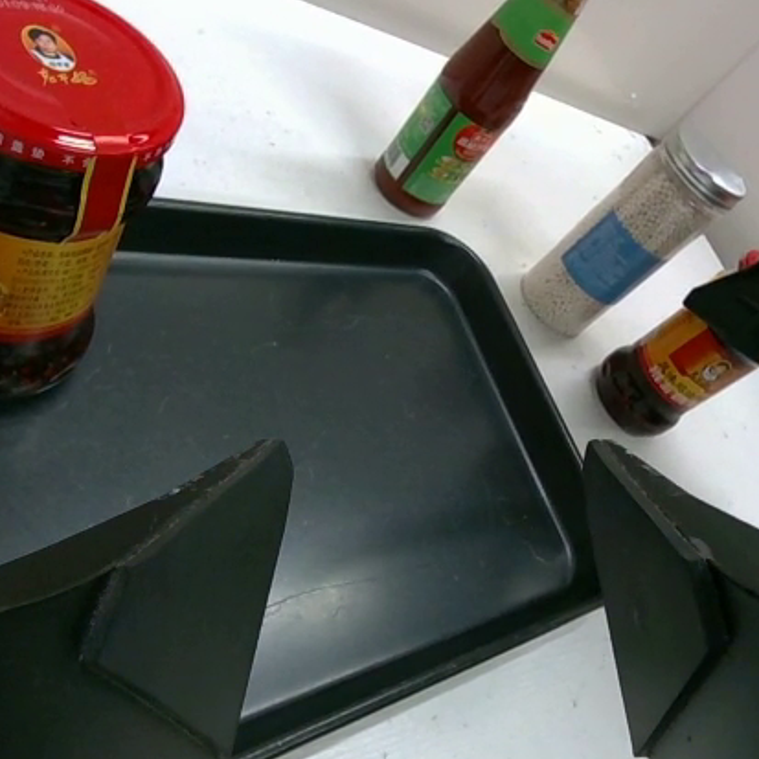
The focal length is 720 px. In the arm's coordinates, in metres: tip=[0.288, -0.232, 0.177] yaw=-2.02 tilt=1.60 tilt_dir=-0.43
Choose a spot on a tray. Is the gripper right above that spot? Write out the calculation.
Tray: at (353, 340)
Going straight down, the gripper lands at: (176, 679)
Gap right in the picture: about 0.045 m
Gap up in the picture: about 0.185 m
Picture right, in the arm's axes = (cos(yaw), sin(yaw)) = (cos(-2.02), sin(-2.02)) = (-0.434, -0.901)
Picture up, in the arm's axes = (-sin(yaw), cos(yaw)) = (0.901, -0.434)
Move = gap right * picture right + gap up * picture up = 0.045 * (-0.434, -0.901) + 0.185 * (0.901, -0.434) = (0.147, -0.121) m
Goal = tip + move = (0.288, -0.232) + (0.147, -0.121) = (0.435, -0.353) m
Distance to move = sqrt(0.147^2 + (-0.121)^2) = 0.190 m
Lined up (within 0.02 m)? 0.190 >= 0.02, so no
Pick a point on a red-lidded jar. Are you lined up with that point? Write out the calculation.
Red-lidded jar: at (39, 111)
Going straight down, the gripper lands at: (176, 679)
Gap right in the picture: about -0.101 m
Gap up in the picture: about 0.077 m
Picture right, in the arm's axes = (cos(yaw), sin(yaw)) = (cos(-2.02), sin(-2.02)) = (-0.434, -0.901)
Picture up, in the arm's axes = (-sin(yaw), cos(yaw)) = (0.901, -0.434)
Move = gap right * picture right + gap up * picture up = -0.101 * (-0.434, -0.901) + 0.077 * (0.901, -0.434) = (0.113, 0.058) m
Goal = tip + move = (0.288, -0.232) + (0.113, 0.058) = (0.401, -0.174) m
Distance to move = sqrt(0.113^2 + 0.058^2) = 0.127 m
Lined up (within 0.02 m)? 0.127 >= 0.02, so no
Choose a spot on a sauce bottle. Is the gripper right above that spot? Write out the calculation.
Sauce bottle: at (489, 78)
Going straight down, the gripper lands at: (176, 679)
Gap right in the picture: about 0.057 m
Gap up in the picture: about 0.310 m
Picture right, in the arm's axes = (cos(yaw), sin(yaw)) = (cos(-2.02), sin(-2.02)) = (-0.434, -0.901)
Picture up, in the arm's axes = (-sin(yaw), cos(yaw)) = (0.901, -0.434)
Move = gap right * picture right + gap up * picture up = 0.057 * (-0.434, -0.901) + 0.310 * (0.901, -0.434) = (0.255, -0.186) m
Goal = tip + move = (0.288, -0.232) + (0.255, -0.186) = (0.543, -0.418) m
Distance to move = sqrt(0.255^2 + (-0.186)^2) = 0.316 m
Lined up (within 0.02 m)? 0.316 >= 0.02, so no
